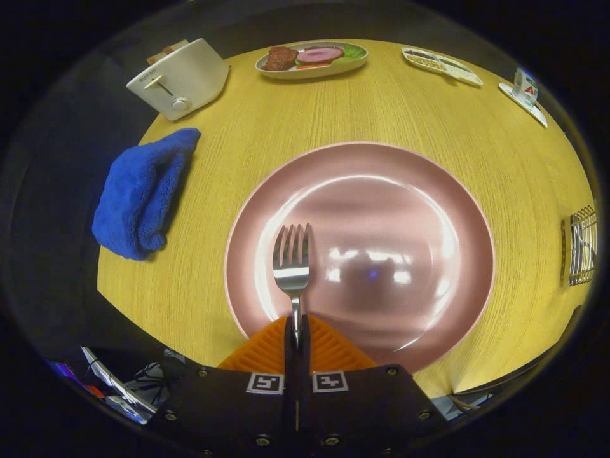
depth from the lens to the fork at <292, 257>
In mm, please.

144 mm

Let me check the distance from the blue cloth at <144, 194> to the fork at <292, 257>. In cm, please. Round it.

18 cm

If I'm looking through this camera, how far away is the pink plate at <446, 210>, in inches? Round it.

5 in

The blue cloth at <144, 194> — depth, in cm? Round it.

16 cm

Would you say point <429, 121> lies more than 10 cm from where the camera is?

yes

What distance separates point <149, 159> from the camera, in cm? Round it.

16 cm

